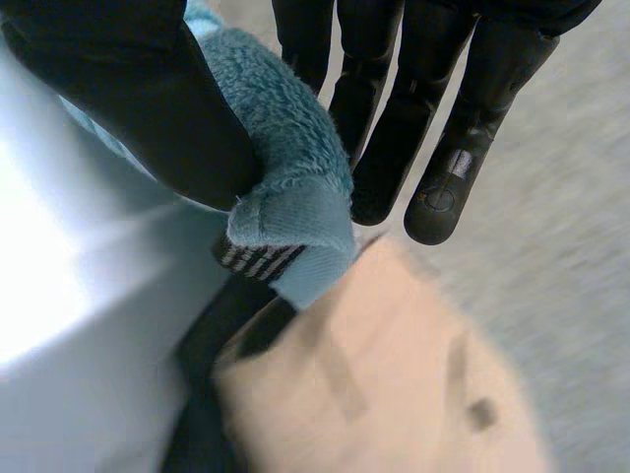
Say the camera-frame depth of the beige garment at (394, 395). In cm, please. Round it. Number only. 20
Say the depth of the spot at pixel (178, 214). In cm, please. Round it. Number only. 33
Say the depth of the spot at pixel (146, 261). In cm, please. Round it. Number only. 27
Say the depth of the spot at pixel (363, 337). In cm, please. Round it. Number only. 21
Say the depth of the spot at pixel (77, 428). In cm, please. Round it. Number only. 18
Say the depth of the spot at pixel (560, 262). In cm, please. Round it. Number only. 54
